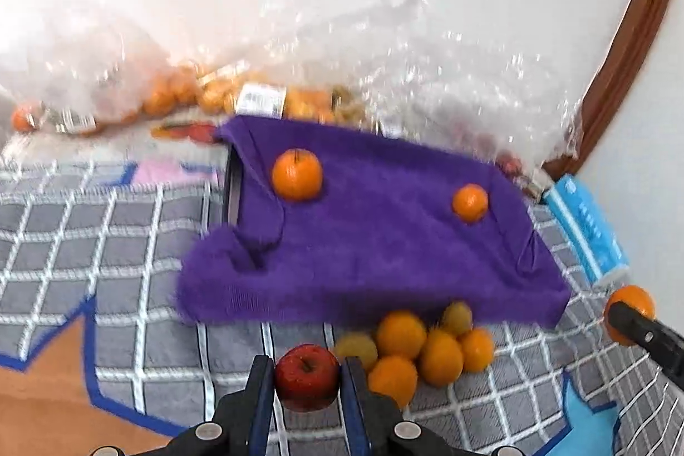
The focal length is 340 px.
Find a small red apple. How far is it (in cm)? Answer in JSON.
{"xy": [308, 376], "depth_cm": 11.1}
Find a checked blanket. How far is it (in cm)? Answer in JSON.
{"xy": [49, 249], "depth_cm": 21.1}
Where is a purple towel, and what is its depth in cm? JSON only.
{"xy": [378, 249], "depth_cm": 27.9}
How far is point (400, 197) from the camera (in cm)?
33.0
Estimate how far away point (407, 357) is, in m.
0.21
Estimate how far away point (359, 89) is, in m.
0.37
